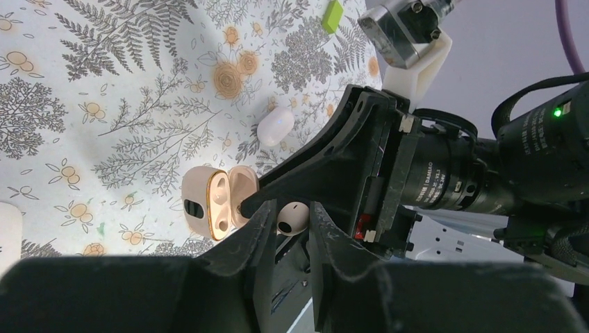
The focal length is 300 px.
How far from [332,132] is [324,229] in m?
0.132

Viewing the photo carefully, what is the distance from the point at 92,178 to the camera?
277mm

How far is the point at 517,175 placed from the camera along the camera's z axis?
0.176m

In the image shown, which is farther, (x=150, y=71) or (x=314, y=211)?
(x=150, y=71)

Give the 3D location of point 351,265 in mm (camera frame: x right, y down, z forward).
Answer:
(14, 23, 73)

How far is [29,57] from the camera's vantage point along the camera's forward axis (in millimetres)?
238

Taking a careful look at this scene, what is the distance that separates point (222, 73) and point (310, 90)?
0.165 metres

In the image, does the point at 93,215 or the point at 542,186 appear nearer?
the point at 542,186

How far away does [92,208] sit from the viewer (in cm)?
27.9

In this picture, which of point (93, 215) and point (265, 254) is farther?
point (93, 215)

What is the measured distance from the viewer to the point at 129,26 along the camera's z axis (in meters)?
0.288

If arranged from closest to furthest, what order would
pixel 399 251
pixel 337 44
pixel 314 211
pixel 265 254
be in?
pixel 265 254 < pixel 314 211 < pixel 399 251 < pixel 337 44

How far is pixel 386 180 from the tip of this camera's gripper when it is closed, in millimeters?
73

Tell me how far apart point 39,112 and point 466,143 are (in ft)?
1.096

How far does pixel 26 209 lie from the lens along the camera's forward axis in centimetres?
24.5

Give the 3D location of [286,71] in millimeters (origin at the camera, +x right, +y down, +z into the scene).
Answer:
(-14, -147, 446)

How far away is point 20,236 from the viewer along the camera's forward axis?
243mm

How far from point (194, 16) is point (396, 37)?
253 millimetres

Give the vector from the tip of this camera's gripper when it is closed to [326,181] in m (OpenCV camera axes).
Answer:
(0.022, -0.011, 0.052)

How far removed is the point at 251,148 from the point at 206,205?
0.221m

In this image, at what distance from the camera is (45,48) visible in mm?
245

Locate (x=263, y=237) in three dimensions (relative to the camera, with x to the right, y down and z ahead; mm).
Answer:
(-10, 22, 95)

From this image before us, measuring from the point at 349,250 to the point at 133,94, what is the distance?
0.294 metres

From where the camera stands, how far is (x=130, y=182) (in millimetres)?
302

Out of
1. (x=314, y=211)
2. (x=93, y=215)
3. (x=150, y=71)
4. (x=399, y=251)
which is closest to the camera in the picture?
(x=314, y=211)

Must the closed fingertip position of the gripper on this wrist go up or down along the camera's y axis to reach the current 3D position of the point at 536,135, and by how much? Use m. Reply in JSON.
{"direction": "up", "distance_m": 0.037}

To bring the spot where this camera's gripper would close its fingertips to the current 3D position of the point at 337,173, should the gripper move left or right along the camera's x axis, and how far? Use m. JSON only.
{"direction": "right", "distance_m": 0.030}
